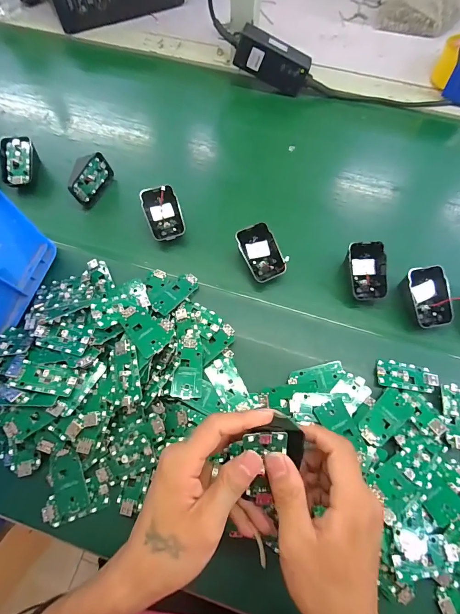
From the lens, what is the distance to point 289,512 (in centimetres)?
22.5

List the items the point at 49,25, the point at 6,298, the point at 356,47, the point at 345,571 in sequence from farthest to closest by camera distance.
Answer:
1. the point at 49,25
2. the point at 356,47
3. the point at 6,298
4. the point at 345,571

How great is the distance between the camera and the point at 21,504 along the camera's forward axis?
1.075 feet

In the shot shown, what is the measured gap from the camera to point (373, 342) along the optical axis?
0.388 meters

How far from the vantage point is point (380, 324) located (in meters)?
0.400

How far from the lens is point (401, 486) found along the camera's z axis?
0.314 m

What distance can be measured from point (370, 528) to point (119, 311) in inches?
11.59

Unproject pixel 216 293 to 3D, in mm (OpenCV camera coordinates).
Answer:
(-16, -16, 406)

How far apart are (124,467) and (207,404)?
0.104 meters

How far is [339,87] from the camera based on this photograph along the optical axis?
1.757ft

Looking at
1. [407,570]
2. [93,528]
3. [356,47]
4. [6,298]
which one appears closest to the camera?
[407,570]

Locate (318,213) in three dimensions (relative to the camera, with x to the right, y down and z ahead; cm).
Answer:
(15.3, -16.1, 57.0)

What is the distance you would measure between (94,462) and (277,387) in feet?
0.674

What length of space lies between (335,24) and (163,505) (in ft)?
2.672

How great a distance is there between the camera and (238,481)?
230 mm

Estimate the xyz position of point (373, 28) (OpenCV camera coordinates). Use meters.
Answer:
(0.271, -0.527, 0.623)

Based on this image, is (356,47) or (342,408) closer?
(342,408)

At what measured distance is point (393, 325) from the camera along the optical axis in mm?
401

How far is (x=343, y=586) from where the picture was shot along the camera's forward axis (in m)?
0.208

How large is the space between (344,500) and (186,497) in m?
0.105

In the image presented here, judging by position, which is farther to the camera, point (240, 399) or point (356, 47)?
point (356, 47)

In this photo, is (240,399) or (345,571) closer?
(345,571)

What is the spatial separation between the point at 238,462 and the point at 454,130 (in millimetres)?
681
